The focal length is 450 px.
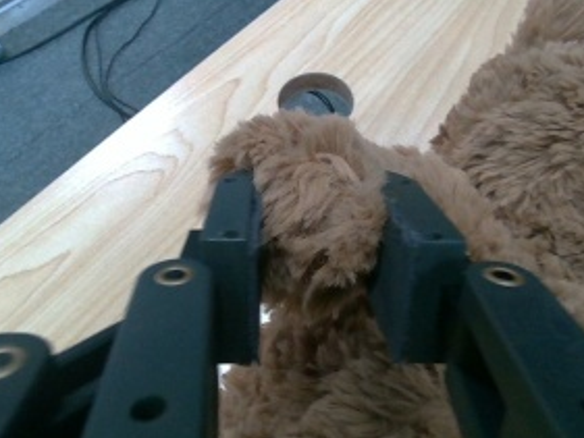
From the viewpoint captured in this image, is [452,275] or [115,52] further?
[115,52]

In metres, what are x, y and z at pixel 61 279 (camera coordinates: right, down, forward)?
(-0.125, 0.033, 0.242)

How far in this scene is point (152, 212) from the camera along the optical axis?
26.0 centimetres

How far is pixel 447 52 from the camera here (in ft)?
1.024

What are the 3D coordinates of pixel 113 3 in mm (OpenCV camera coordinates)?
(-531, -641, 1312)

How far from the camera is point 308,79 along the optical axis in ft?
1.013

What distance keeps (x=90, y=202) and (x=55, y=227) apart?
2.4 centimetres

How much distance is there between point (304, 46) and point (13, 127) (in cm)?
106.4

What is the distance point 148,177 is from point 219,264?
0.207 m

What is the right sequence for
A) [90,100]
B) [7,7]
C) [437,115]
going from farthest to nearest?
[7,7] → [90,100] → [437,115]

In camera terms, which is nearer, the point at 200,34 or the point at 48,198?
the point at 48,198

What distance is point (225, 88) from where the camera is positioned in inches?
11.93

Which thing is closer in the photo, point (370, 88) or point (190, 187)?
point (190, 187)

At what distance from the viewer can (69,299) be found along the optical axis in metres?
0.237

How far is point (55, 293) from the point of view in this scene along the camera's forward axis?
0.783 feet

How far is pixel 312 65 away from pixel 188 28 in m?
1.086

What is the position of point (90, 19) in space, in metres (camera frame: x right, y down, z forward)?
(-0.584, -0.578, 1.281)

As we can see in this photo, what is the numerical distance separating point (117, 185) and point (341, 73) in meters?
0.164

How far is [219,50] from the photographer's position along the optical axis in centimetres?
32.0

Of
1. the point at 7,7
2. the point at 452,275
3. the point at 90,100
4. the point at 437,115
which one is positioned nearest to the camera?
the point at 452,275

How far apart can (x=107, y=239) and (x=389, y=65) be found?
8.46 inches

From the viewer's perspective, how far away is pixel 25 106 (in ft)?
3.731

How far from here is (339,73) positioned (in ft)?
1.004
